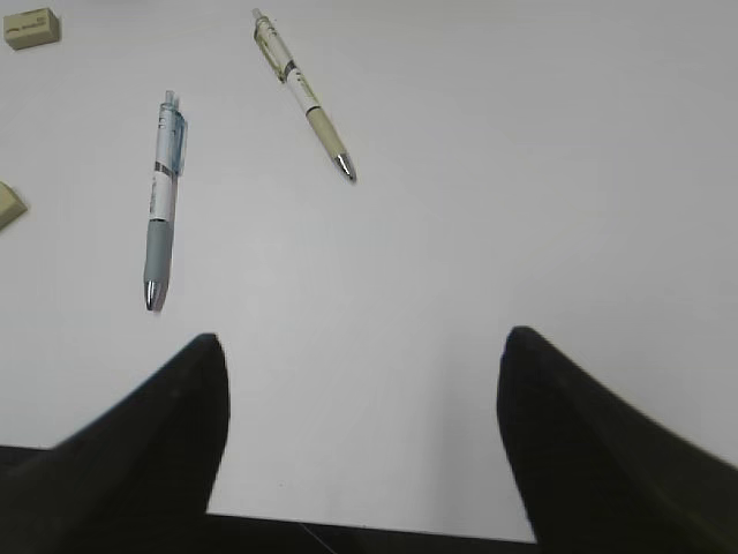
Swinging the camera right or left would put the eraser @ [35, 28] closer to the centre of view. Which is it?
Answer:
Left
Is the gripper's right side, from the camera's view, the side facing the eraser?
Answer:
No
